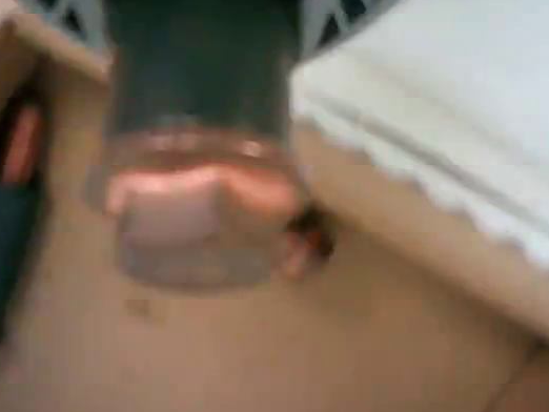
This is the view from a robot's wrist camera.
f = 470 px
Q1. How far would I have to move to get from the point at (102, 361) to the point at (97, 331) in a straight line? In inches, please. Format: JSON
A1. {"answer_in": 0.6}

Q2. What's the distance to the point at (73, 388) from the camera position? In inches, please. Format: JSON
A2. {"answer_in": 9.3}

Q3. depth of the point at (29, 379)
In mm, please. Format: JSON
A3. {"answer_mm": 236}

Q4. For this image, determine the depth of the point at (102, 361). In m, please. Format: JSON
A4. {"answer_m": 0.241}

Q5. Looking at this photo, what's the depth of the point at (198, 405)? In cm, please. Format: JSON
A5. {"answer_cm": 23.8}

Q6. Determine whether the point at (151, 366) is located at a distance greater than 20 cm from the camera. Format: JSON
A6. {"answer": true}

